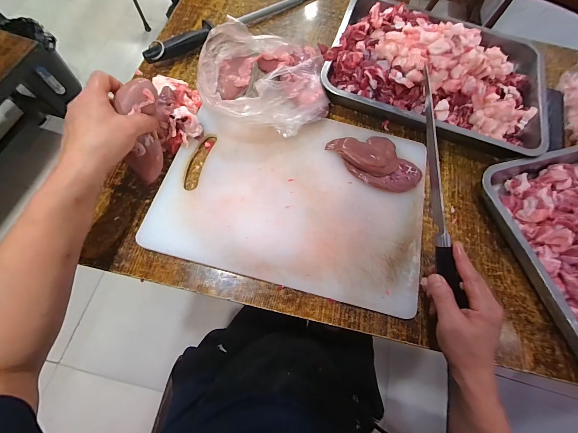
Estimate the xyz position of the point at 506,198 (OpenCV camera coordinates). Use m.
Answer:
(0.350, -0.030, 0.413)

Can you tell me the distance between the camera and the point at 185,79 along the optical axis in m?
0.47

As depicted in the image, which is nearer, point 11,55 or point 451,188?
point 451,188

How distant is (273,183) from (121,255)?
23.1 centimetres

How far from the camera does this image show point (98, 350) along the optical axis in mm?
929

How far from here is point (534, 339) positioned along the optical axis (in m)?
0.35

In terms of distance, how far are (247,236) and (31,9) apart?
6.840 ft

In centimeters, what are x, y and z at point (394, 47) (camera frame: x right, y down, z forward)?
(17.0, -27.3, 41.3)

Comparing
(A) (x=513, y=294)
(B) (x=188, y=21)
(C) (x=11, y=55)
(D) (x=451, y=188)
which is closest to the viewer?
(A) (x=513, y=294)

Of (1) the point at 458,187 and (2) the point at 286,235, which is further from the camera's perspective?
(1) the point at 458,187

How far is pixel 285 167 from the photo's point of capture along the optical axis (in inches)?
15.94

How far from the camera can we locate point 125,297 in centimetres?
99.5

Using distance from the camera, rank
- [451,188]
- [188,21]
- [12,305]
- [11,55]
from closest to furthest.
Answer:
[12,305], [451,188], [188,21], [11,55]

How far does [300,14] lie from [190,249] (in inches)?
21.31

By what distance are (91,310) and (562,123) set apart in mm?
1451

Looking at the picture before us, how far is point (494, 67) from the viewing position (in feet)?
1.40

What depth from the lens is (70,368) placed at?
89.0 centimetres

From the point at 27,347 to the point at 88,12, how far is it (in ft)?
6.71

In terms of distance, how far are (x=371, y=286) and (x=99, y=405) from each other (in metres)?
1.08

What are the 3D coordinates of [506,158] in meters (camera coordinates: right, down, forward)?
(0.389, -0.105, 0.459)

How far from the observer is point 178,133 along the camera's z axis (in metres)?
0.39

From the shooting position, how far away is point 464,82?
41.8 cm

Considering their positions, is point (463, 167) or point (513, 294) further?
point (463, 167)
